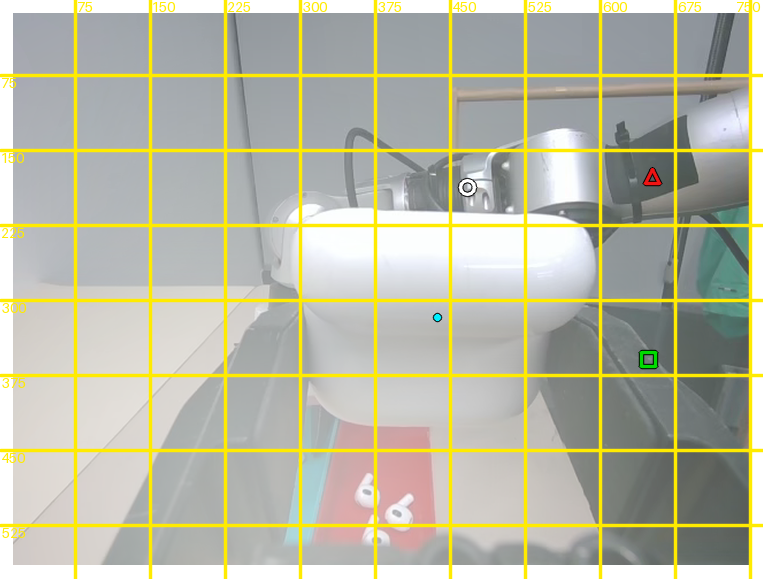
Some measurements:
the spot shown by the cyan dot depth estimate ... 7.6 centimetres.
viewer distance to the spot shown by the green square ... 6.9 centimetres.
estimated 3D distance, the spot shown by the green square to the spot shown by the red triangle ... 25.0 centimetres.
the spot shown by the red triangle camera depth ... 27.0 centimetres.
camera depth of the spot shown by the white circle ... 30.3 centimetres.
